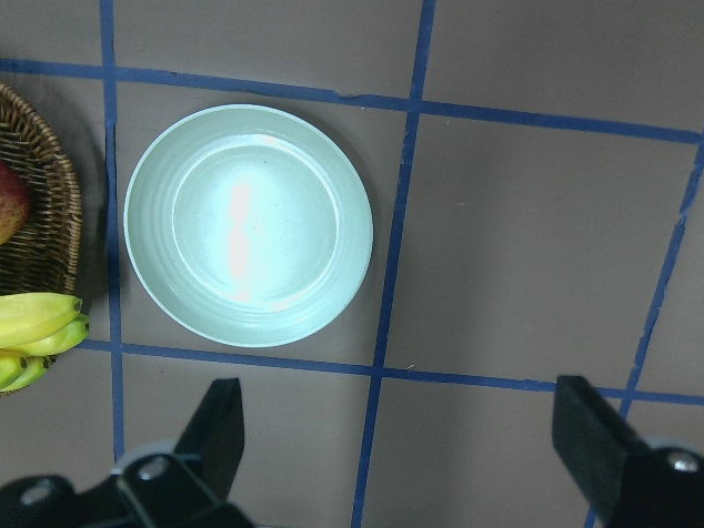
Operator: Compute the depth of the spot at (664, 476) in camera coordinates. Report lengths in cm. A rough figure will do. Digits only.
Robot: 9
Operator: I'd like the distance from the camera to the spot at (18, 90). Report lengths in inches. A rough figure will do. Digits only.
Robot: 16
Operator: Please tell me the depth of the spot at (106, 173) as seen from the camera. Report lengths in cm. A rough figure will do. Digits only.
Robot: 43
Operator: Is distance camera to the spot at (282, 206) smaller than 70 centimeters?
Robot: Yep
